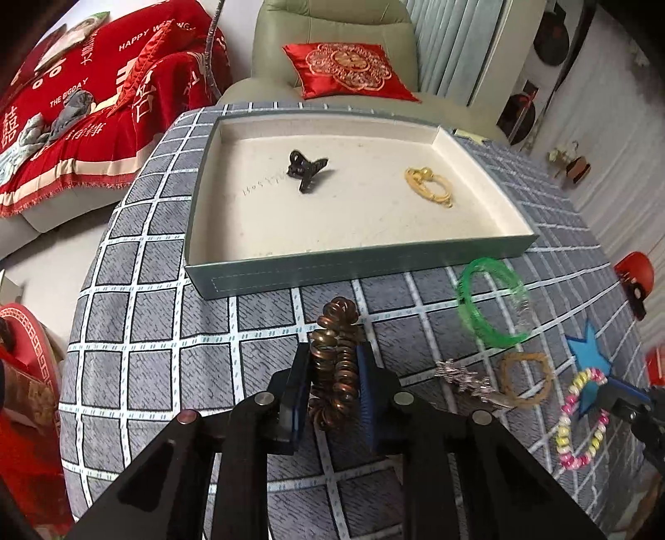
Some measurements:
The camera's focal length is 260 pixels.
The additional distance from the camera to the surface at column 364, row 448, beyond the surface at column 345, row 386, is 2.2 centimetres.
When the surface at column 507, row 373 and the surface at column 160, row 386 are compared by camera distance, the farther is the surface at column 507, row 373.
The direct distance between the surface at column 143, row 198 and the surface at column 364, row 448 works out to 28.8 centimetres.
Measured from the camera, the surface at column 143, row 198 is 19.8 centimetres away.
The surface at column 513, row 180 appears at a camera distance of 35.1 centimetres.
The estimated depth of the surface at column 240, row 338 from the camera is 14.2 centimetres.
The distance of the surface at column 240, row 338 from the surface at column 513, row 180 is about 48.2 centimetres.
